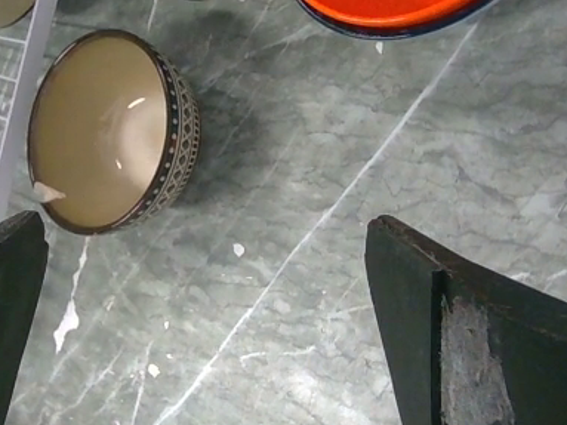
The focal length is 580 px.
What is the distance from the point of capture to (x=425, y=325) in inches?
4.55

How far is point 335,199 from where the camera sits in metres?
0.299

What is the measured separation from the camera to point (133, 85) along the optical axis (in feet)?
1.105

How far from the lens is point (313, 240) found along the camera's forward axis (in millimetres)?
304

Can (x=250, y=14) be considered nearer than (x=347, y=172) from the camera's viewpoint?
No

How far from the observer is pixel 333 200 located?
29.9cm

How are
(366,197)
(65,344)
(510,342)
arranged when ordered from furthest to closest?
(65,344) > (366,197) > (510,342)

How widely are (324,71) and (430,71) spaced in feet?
0.181

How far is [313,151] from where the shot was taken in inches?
12.04

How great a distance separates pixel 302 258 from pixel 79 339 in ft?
0.583

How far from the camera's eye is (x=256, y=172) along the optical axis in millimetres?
323

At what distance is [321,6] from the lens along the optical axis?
0.232m

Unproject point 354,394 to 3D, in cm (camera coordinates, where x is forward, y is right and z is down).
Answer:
(29.1, 3.3, 8.6)

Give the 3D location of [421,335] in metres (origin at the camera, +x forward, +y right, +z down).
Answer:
(0.118, 0.026, 0.023)

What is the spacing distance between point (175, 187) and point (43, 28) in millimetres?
145

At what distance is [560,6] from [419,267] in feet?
0.618

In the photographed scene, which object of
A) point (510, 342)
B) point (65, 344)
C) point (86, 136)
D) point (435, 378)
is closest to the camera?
point (510, 342)

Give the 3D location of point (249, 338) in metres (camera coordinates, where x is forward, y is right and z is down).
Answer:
(0.321, -0.019, 0.067)

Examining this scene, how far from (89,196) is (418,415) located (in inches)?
10.27

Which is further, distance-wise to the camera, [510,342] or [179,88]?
[179,88]

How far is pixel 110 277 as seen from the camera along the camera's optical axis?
37.5 centimetres

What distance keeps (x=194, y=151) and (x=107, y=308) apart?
0.136 metres

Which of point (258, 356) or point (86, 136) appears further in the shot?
point (86, 136)
